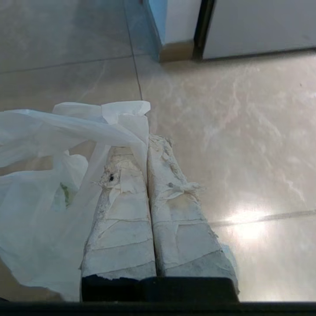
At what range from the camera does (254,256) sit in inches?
27.28

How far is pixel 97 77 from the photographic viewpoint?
933 millimetres

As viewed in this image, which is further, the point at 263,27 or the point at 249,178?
the point at 263,27

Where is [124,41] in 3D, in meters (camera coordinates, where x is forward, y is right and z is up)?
(1.026, -0.124, 0.427)

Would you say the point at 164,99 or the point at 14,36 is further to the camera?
the point at 14,36

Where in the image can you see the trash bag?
(33, 193)

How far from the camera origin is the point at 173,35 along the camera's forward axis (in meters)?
0.905

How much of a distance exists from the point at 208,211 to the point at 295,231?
209 millimetres

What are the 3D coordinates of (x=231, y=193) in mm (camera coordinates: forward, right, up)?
(765, 187, -93)

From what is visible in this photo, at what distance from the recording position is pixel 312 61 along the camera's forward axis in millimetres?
1019

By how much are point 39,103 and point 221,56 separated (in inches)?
24.09

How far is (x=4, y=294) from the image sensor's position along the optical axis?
595 millimetres

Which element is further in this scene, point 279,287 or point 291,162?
point 291,162

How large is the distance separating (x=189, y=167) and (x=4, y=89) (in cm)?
65.7

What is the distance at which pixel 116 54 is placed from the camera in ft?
3.245

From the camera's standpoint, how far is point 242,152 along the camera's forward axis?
82.9 centimetres

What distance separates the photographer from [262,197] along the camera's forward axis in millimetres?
767

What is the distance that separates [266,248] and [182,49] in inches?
25.37
